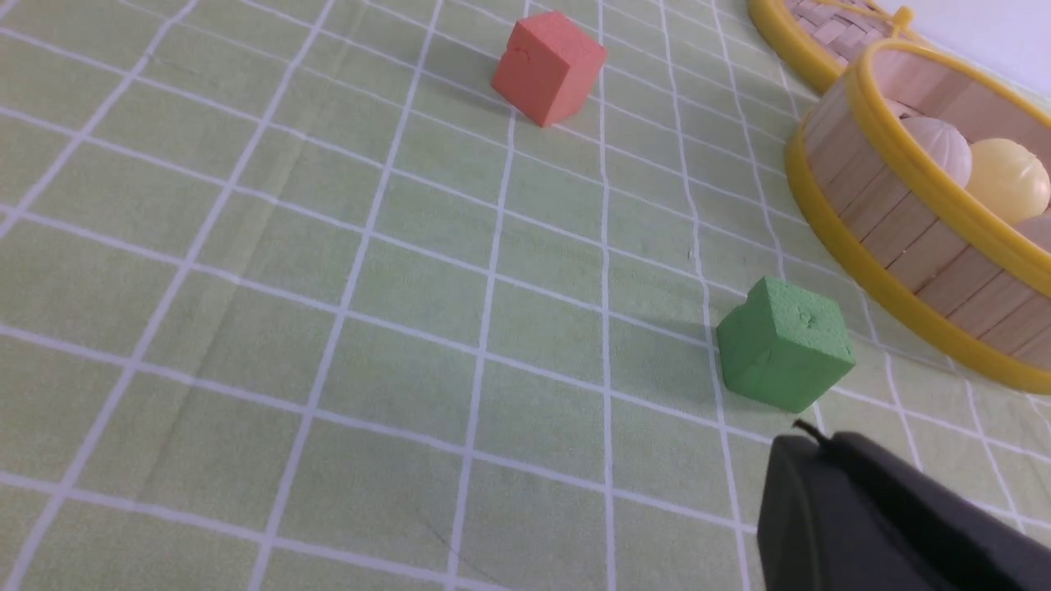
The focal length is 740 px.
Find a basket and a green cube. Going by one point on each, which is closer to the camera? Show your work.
Basket: at (894, 222), depth ≈ 36.4 cm
Green cube: at (784, 344), depth ≈ 26.9 cm
Compare the depths: 26.9 < 36.4
Answer: green cube
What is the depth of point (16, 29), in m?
0.26
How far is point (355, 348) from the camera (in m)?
0.23
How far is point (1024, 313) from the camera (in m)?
0.35
